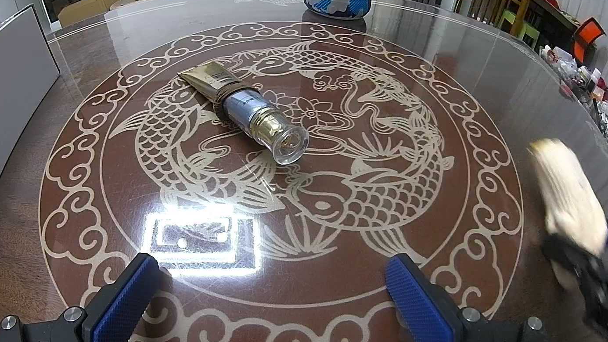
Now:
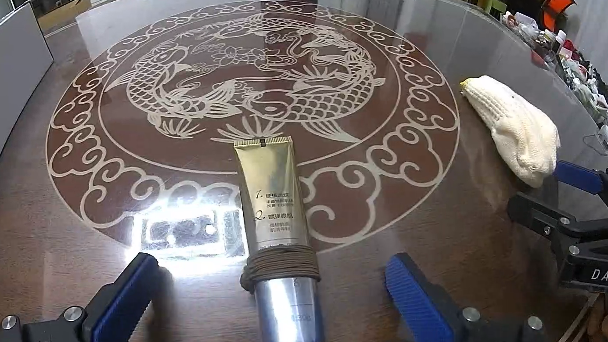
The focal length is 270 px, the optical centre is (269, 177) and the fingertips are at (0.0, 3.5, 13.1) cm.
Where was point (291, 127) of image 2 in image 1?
[347, 239]
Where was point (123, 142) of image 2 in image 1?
[128, 230]
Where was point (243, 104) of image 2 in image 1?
[287, 194]
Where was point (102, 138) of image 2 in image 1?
[103, 215]
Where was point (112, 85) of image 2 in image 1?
[119, 129]
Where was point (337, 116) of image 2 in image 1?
[403, 221]
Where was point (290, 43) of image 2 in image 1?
[344, 93]
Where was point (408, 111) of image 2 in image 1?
[477, 209]
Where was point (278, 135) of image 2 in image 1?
[331, 250]
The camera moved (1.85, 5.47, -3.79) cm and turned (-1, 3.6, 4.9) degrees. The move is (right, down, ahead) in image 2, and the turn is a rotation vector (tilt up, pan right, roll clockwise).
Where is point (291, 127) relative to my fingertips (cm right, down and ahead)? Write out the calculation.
In image 1: (347, 239)
Lens distortion: small
Without the rotation = (347, 239) rotated by (1, -3.6, -4.9) degrees = (333, 227)
Parallax in y = 227 - 127 = 100 px
Pixels from centre = 227 - 177 = 50 px
Depth = (focal length * move down - pixels from centre * move ahead) / parallax = (270 * 5.47 - 50 * (-3.79)) / 100 = (1476.9 - (-189.5)) / 100 = 1666.4 / 100 = 16.7 cm
Right of the camera = (x - centre x) * depth / focal length = (291 - 269) * 16.7 / 270 = 1.4 cm
Down from the camera = (y - centre y) * depth / focal length = (127 - 177) * 16.7 / 270 = -3.1 cm
From the fingertips = (right, down, depth) - fingertips = (1.4, -3.1, 16.7) - (0.0, 3.5, 13.1) = (1.4, -6.6, 3.6) cm
Would closing now pinch that exact spot? no
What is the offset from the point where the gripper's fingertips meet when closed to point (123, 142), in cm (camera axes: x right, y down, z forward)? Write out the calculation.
In image 1: (128, 230)
Lens distortion: too large to triangulate
Depth by eye: about 16.1 cm
Right of the camera: about -9.8 cm
Down from the camera: about -2.4 cm
From the fingertips = (right, down, depth) - fingertips = (-9.8, -2.4, 16.1) - (0.0, 3.5, 13.1) = (-9.8, -5.9, 3.0) cm
Would closing now pinch that exact spot? no
